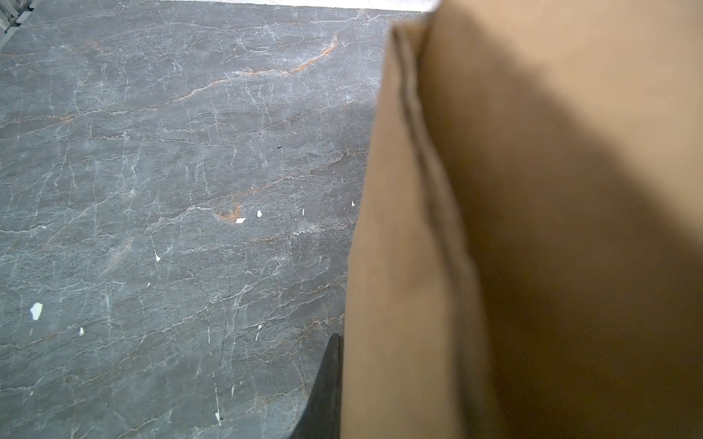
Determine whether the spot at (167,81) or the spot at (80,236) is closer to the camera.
the spot at (80,236)
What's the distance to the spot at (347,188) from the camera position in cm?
20.2 cm
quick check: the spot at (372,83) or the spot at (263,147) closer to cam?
the spot at (263,147)
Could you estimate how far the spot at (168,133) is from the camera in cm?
21.6 cm
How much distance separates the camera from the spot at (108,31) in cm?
26.7 cm
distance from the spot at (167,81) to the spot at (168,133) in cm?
6.4 cm
